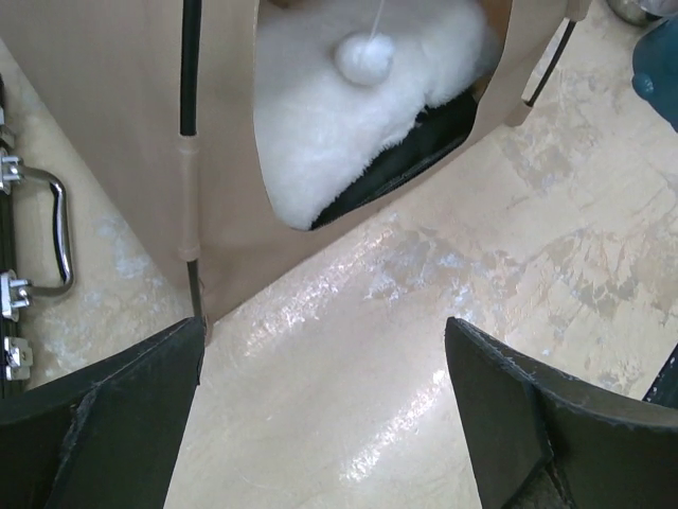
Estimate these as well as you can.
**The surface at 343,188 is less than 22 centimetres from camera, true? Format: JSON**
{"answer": false}

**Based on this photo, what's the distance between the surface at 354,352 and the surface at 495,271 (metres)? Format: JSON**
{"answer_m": 0.168}

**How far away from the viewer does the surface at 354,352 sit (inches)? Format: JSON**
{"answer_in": 14.2}

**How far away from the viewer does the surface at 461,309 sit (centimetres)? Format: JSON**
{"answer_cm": 39.6}

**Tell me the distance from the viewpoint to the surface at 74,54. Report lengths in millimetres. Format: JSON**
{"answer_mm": 231}

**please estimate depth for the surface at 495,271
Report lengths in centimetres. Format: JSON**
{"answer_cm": 41.6}

